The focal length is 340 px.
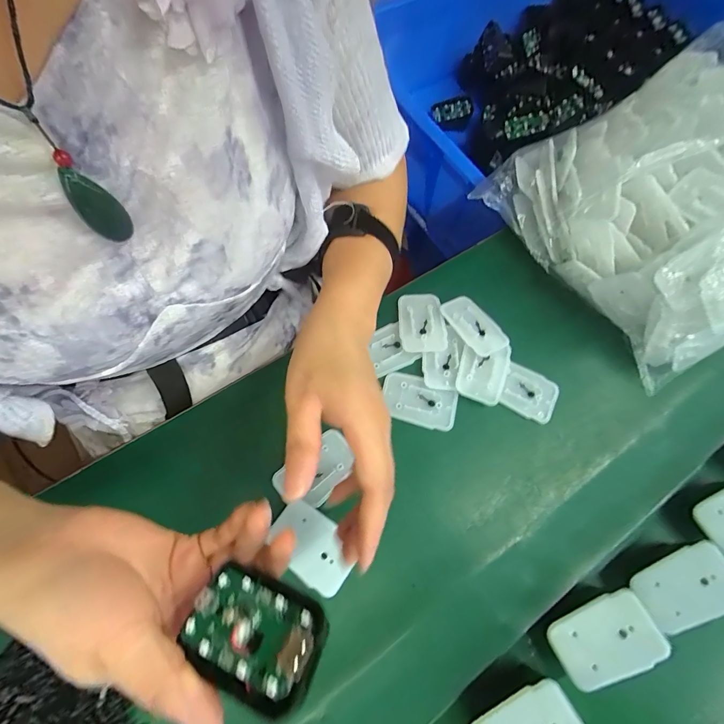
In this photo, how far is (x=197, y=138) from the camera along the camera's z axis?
0.161 metres

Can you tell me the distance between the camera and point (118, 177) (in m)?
0.151

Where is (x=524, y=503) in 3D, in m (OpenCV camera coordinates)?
(0.137, 0.119, 0.289)

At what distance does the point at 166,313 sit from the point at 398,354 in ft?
0.665

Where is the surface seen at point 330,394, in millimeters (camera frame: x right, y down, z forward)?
(-18, 18, 192)

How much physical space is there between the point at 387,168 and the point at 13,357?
276 mm

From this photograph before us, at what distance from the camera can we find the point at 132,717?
23.4cm

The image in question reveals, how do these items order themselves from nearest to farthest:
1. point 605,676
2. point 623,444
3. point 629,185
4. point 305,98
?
point 305,98
point 605,676
point 623,444
point 629,185

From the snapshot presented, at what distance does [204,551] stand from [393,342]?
22.6 cm

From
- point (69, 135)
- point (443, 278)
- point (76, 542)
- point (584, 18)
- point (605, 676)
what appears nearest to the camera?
point (69, 135)

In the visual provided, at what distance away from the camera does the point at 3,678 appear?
23.7 centimetres

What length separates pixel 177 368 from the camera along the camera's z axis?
0.935 feet

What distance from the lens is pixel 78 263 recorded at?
16.0 cm

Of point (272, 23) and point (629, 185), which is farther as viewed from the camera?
point (629, 185)

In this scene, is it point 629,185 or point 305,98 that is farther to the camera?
point 629,185

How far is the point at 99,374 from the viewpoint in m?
0.212

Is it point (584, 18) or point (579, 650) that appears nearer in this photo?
point (579, 650)

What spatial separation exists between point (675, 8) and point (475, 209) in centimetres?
53.0

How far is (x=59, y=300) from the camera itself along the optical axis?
0.163 meters

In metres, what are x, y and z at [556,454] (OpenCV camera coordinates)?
(0.172, 0.082, 0.304)

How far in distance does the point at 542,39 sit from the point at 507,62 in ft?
0.302

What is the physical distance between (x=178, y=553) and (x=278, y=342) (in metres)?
0.190

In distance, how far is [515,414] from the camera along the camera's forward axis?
1.038 feet
